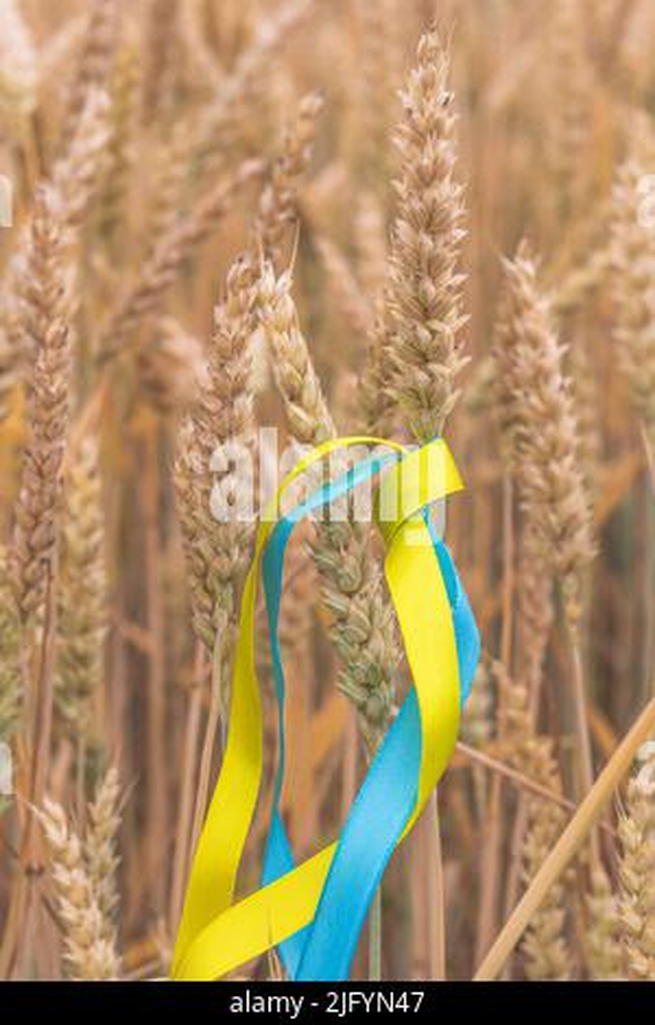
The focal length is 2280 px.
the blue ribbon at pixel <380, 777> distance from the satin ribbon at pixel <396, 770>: 0.004 m
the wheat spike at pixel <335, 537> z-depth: 0.469 m
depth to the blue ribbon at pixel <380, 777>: 0.453 m
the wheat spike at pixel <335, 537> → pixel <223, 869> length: 0.072 m
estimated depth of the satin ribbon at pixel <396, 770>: 0.455 m
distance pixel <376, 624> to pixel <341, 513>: 0.024 m
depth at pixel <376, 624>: 0.472 m
